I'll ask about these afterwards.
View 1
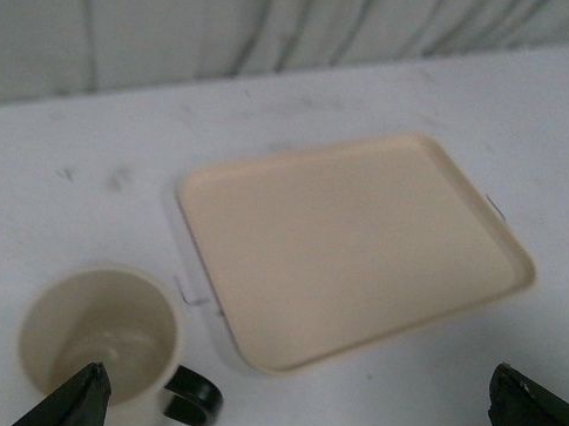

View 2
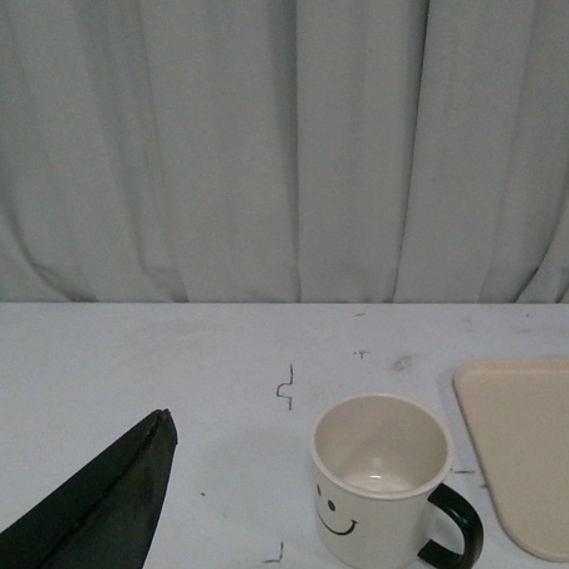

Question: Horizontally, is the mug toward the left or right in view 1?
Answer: Left.

